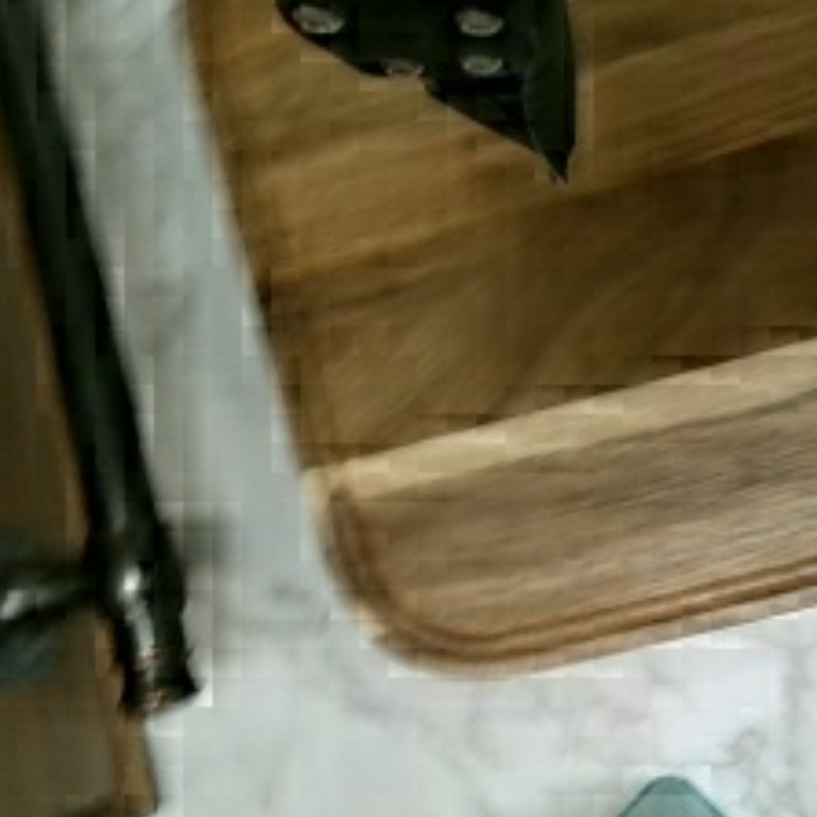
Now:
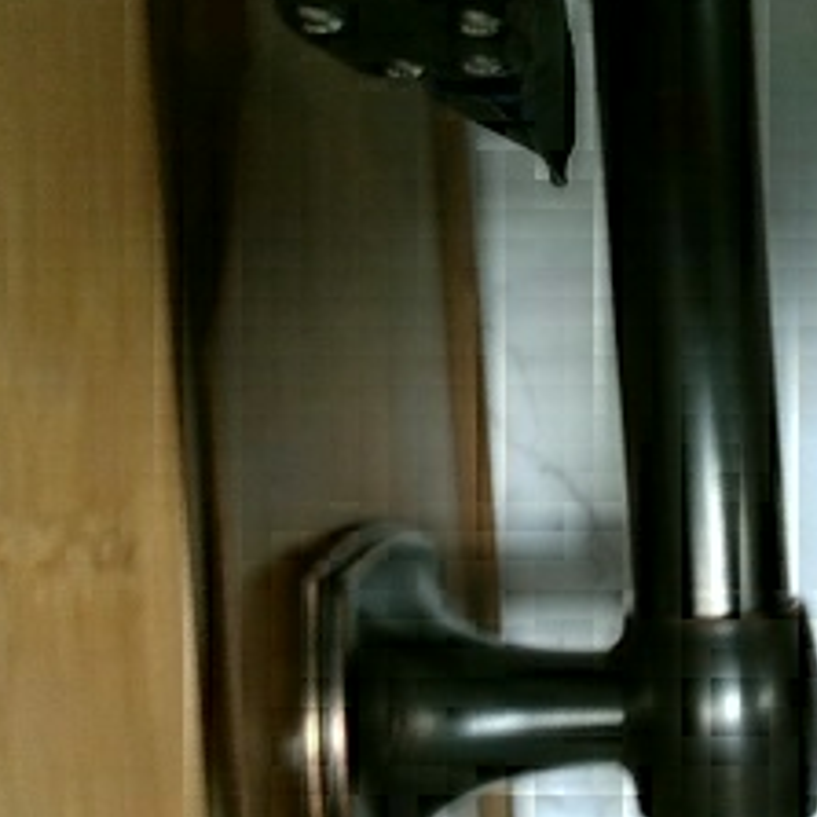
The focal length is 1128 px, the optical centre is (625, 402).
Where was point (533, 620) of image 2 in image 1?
hidden
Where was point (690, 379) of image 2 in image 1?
[99, 431]
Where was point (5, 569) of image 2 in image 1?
out of view
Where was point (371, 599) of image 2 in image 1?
out of view
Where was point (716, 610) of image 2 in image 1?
[123, 526]
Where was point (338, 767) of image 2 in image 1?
out of view
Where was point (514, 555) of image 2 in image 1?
hidden
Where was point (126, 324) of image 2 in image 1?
out of view
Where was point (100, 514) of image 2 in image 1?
out of view
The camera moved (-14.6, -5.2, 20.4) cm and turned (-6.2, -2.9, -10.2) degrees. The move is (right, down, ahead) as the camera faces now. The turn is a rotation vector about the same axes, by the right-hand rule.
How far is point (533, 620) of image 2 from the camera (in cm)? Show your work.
Match in image 1: hidden, so can't triangulate
Estimated depth ≈ 23.1 cm
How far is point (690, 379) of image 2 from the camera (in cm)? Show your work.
Match in image 1: (99, 431)
Lens distortion: small
With the camera's turn undone = (99, 431) rotated by (6.2, 2.9, 10.2) degrees = (177, 223)
Shift in x = 177 - 690 = -513 px
Pixels from centre = 177 - 625 = -448 px
Depth = (focal length × move right - pixels from centre × move ahead) / shift = (1128 × (-14.6) - (-448) × 20.4) / (-513) = (-16468.8 - (-9139.2)) / (-513) = -7329.6 / (-513) = 14.3 cm
